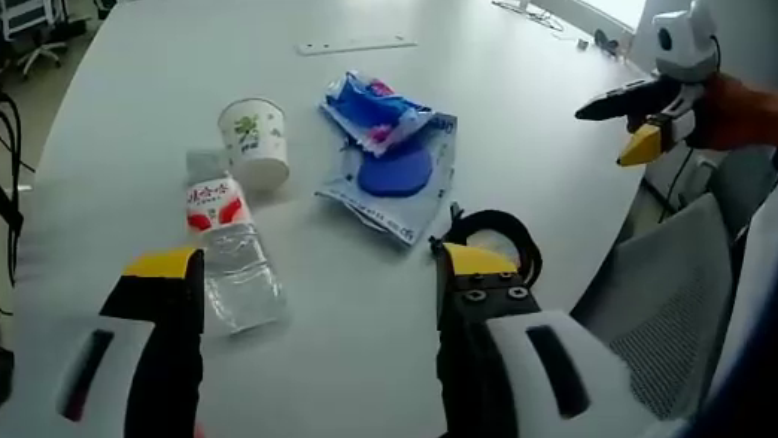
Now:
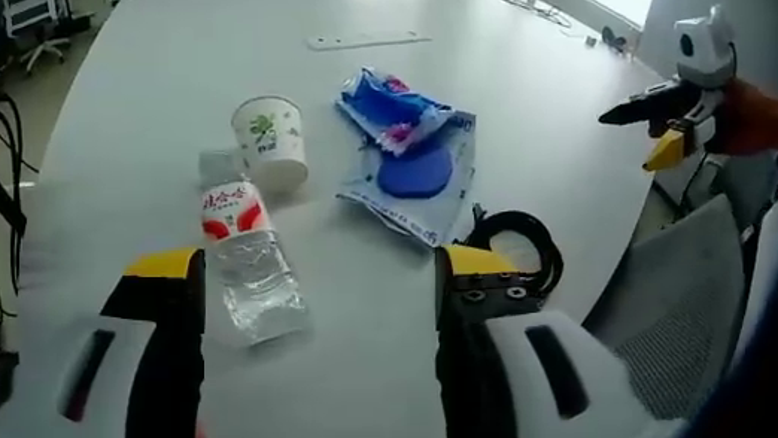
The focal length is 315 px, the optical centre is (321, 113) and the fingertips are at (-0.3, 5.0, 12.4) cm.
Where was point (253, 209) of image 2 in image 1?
[234, 203]
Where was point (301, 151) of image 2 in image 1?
[283, 151]
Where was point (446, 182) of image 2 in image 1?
[425, 182]
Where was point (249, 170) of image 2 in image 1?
[233, 168]
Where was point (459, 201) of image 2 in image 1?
[438, 200]
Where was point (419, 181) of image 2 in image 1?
[398, 180]
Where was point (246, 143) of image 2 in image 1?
[231, 144]
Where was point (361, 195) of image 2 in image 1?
[339, 194]
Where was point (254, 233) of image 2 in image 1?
[234, 225]
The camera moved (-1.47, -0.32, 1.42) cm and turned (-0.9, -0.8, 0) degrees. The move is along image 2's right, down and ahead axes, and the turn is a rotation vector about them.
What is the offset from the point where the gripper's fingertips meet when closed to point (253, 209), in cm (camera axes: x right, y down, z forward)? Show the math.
Same point in image 1: (234, 203)
Lens distortion: too large to triangulate
Estimated depth ≈ 21.3 cm
Right of the camera ≈ -4.8 cm
Down from the camera ≈ 6.8 cm
Offset = (right, down, depth) - fingertips = (-4.8, 6.8, 21.3) - (-0.3, 5.0, 12.4) = (-4.5, 1.8, 8.9) cm
Would the fingertips close on that exact spot? no
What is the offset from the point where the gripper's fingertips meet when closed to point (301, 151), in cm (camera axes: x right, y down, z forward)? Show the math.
Same point in image 1: (283, 151)
Lens distortion: too large to triangulate
Estimated depth ≈ 28.2 cm
Right of the camera = (x - centre x) × depth / focal length = (301 - 321) × 28.2 / 315 = -1.8 cm
Down from the camera = (y - centre y) × depth / focal length = (151 - 113) × 28.2 / 315 = 3.4 cm
Offset = (right, down, depth) - fingertips = (-1.8, 3.4, 28.2) - (-0.3, 5.0, 12.4) = (-1.5, -1.6, 15.8) cm
Would the fingertips close on that exact spot? no
